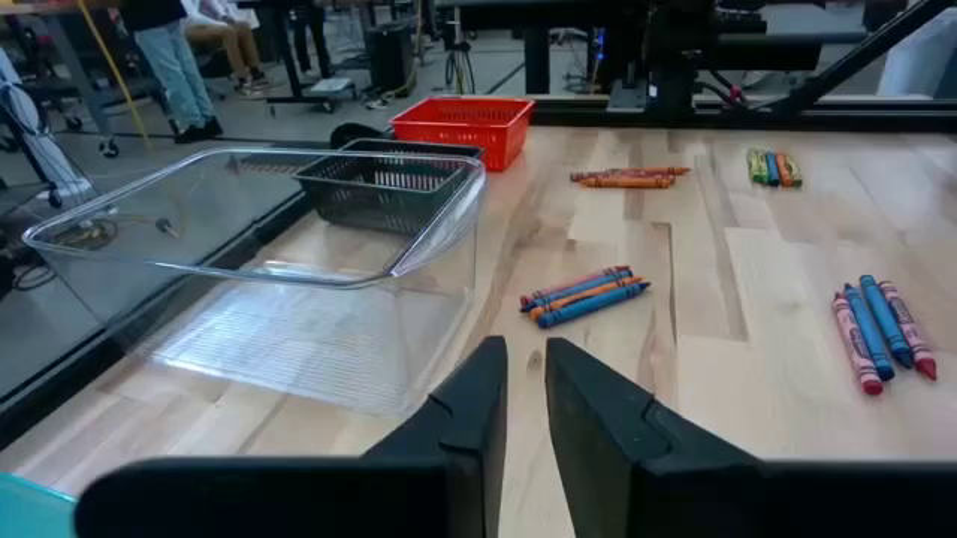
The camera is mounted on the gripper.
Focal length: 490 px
(1) If the blue crayon at (878, 305) were pushed sideways toward the image's nearest edge, would it go left or right?
Solution: right
(2) In a left-right flipped copy of this picture, which side would the pink crayon at (862, 365) be on relative to the red crayon at (543, 292), left or right?
Solution: left
(3) If a tool sweeps the red crayon at (543, 292) leftward in the camera image, does the red crayon at (543, 292) get closer to the blue crayon at (878, 305)?
Solution: no
(4) Suppose I mirror this picture across its vertical axis. Would the pink crayon at (862, 365) then appear on the right or left?
Solution: left
